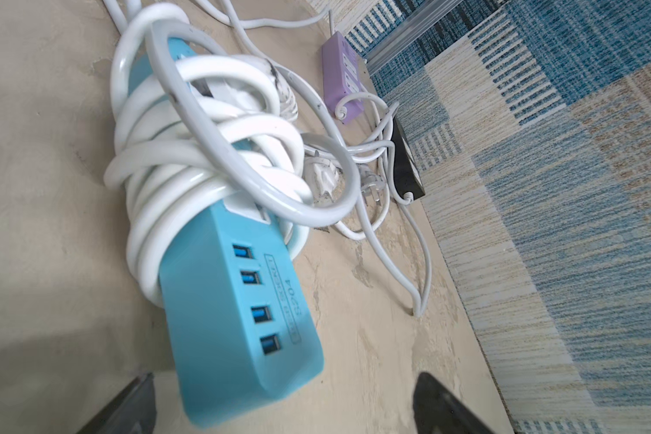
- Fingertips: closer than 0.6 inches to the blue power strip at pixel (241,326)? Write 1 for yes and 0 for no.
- 0
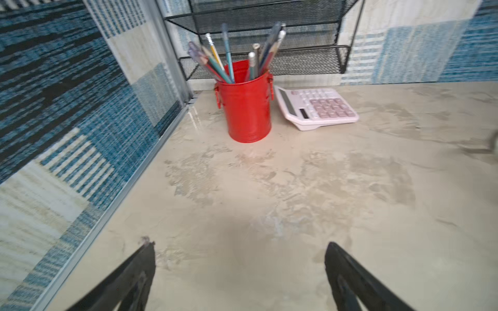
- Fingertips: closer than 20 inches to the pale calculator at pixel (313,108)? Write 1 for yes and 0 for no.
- 1
